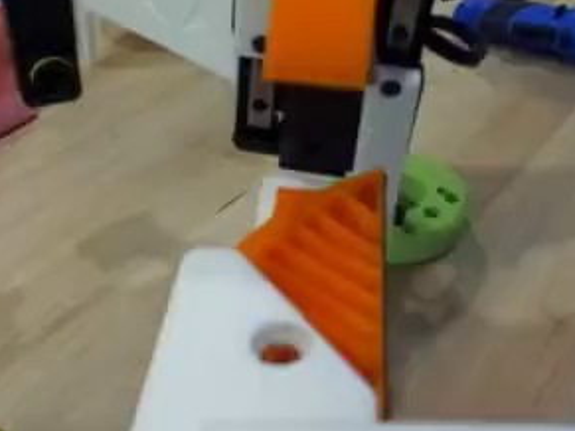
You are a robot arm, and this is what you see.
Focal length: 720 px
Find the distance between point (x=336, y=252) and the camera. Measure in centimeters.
about 16.4cm
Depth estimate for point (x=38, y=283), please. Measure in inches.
about 16.7in
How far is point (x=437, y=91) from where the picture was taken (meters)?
about 0.552m
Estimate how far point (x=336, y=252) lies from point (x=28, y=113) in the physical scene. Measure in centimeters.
about 44.7cm
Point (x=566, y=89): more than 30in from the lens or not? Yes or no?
no
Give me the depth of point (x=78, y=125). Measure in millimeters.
about 551mm
